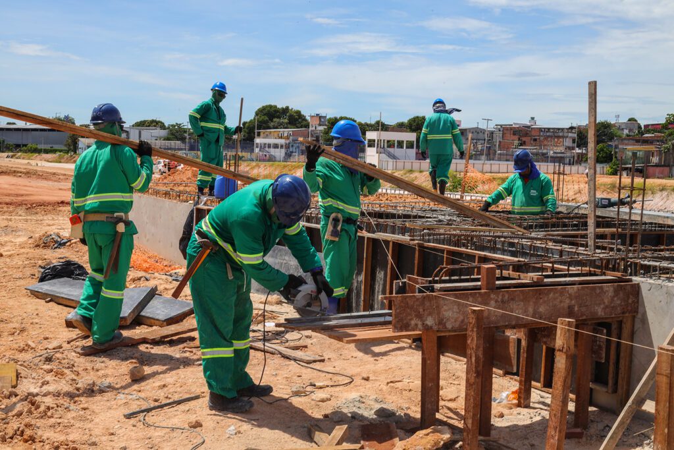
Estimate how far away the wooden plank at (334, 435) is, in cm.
534.0
